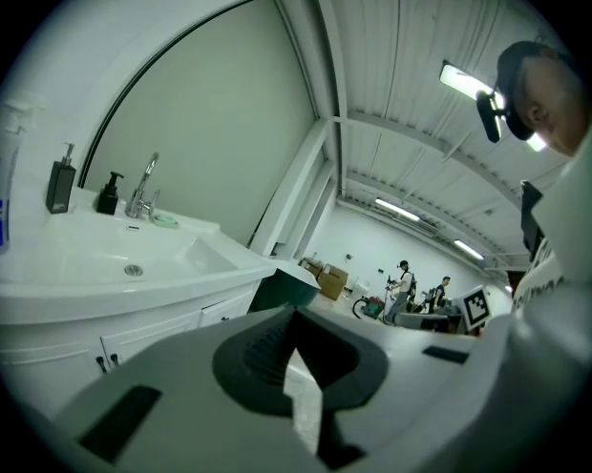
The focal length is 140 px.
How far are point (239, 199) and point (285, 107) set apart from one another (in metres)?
1.013

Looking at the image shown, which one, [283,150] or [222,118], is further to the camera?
[283,150]

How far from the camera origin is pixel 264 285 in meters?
1.238

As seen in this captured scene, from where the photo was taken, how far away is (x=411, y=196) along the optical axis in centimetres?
263.9

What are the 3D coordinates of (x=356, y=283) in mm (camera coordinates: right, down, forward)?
(1663, 1299, 3674)

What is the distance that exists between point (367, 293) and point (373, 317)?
0.821 m

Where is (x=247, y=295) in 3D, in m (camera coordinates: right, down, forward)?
(-0.220, 0.269, 0.614)

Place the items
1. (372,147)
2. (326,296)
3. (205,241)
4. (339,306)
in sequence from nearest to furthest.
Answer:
(205,241) < (372,147) < (339,306) < (326,296)

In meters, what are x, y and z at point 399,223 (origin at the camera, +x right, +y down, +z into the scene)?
(2.867, -0.361, 3.485)

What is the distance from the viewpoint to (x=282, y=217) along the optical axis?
5.569 ft

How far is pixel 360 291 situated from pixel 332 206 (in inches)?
97.43

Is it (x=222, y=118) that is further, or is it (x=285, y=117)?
(x=285, y=117)

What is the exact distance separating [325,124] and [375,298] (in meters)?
3.417

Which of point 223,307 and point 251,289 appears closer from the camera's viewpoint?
point 223,307

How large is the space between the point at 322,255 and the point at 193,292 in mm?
3882

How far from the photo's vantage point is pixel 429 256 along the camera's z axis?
10.733ft

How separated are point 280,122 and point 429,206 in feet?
11.243

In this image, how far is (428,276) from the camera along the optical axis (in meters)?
3.218

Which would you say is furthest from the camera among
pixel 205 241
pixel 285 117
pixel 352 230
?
pixel 352 230

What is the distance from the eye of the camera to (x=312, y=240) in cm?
351.9

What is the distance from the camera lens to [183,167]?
672mm

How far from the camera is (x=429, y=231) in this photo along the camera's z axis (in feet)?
10.138

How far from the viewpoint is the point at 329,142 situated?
6.911 ft
